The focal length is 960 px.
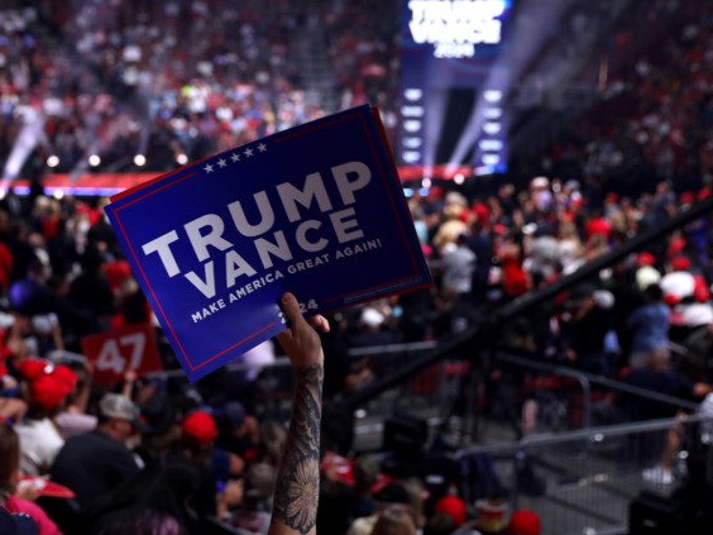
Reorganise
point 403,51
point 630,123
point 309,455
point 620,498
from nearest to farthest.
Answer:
1. point 309,455
2. point 620,498
3. point 403,51
4. point 630,123

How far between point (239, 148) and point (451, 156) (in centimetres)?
1997

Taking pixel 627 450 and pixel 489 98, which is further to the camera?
pixel 489 98

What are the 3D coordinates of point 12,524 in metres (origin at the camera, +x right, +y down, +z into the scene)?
(-0.85, 0.64, 2.33)

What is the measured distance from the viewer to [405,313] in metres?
11.3

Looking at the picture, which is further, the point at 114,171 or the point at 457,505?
the point at 114,171

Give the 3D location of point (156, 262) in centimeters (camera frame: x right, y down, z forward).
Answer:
(-52, -1, 246)

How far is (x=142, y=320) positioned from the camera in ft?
28.7

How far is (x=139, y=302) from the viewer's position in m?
8.71

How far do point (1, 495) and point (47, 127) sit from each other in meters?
21.5

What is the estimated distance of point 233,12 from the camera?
30379 mm

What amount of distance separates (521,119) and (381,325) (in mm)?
17626

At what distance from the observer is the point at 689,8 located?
94.2 ft

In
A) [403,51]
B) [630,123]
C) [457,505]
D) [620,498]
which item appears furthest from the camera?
[630,123]

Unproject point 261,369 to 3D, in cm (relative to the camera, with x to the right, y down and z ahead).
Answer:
(-92, 99, 922)

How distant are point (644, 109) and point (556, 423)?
18.5 m

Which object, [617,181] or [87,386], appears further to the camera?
[617,181]

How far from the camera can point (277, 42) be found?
29.9 meters

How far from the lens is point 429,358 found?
6942 mm

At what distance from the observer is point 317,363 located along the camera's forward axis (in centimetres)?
222

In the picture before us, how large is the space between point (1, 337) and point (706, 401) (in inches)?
227

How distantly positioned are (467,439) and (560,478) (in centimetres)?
147

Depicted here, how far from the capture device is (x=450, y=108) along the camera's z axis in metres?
21.4
